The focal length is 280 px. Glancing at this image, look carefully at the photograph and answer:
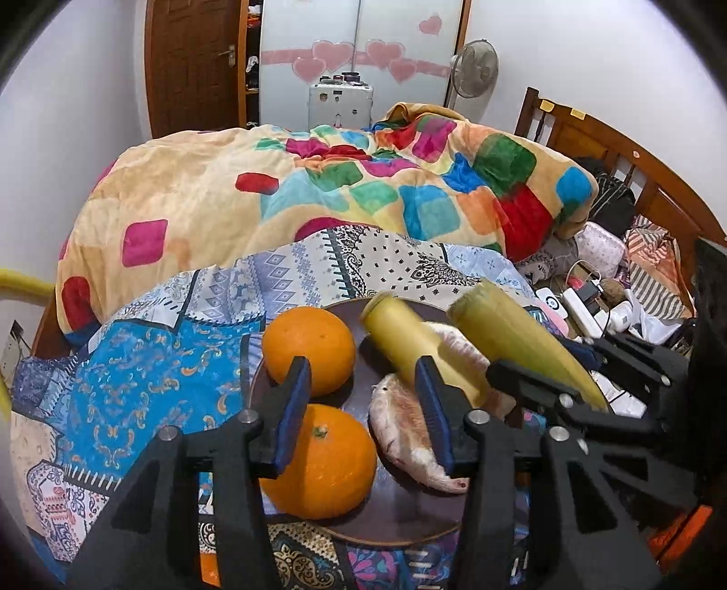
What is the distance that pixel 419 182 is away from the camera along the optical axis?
1.782ft

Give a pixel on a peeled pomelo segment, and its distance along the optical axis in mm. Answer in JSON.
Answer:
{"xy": [405, 436], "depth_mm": 152}

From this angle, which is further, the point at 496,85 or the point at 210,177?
the point at 496,85

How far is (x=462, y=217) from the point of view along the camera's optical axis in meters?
0.491

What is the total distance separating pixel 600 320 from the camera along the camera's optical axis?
1.561 ft

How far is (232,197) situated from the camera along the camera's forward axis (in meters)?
0.410

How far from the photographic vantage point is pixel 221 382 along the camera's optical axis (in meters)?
0.190

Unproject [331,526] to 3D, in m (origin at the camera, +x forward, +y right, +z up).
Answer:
(0.115, -0.019, -0.132)

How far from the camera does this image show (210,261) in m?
0.354

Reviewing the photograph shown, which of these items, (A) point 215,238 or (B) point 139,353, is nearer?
(B) point 139,353

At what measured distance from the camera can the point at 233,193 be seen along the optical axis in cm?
41.7

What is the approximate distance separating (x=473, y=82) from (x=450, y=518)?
1851 millimetres

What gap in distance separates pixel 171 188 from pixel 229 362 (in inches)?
17.08

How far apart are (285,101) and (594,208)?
1800 mm

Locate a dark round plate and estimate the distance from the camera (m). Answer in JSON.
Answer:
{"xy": [400, 513], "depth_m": 0.131}

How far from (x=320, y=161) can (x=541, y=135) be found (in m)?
1.296

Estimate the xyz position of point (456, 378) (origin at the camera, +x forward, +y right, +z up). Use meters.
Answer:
(0.160, 0.057, -0.053)

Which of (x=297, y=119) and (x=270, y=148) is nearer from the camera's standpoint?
(x=270, y=148)

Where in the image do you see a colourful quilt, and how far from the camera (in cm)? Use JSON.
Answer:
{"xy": [341, 195], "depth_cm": 48.1}

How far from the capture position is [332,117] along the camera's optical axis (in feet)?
4.389
